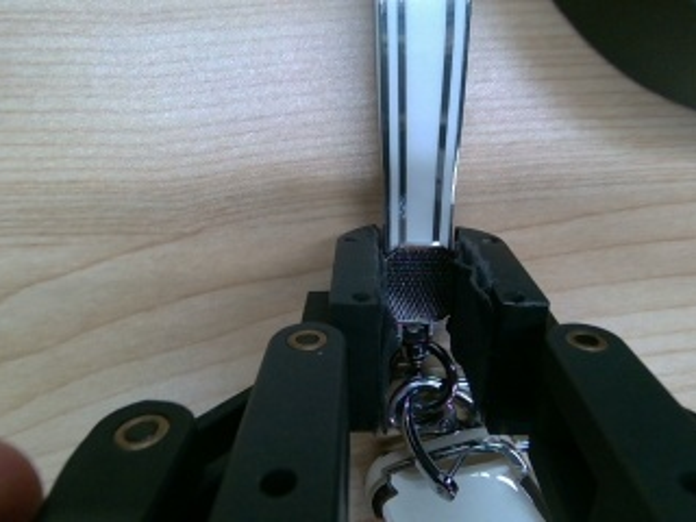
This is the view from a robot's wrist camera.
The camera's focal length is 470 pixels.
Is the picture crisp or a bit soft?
A bit soft and grainy

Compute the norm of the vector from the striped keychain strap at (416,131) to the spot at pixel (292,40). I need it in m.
Roughly 0.039 m

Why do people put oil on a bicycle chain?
Oil reduces friction and wear and helps keep the chain from rusting.

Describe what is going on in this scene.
A black two-jawed gripper is closed around a keychain-like object with a white and silver striped band, a textured metal part and linked metal rings. It is over a pale wooden surface, with part of a dark rounded object in the top right corner. A fingertip seems to show at the left edge.

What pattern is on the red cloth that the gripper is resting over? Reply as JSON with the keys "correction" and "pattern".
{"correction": "There is no red cloth under the gripper; the surface is light-coloured wood.", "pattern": "wood grain"}

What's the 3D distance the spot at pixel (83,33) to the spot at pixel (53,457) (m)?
Roughly 0.096 m

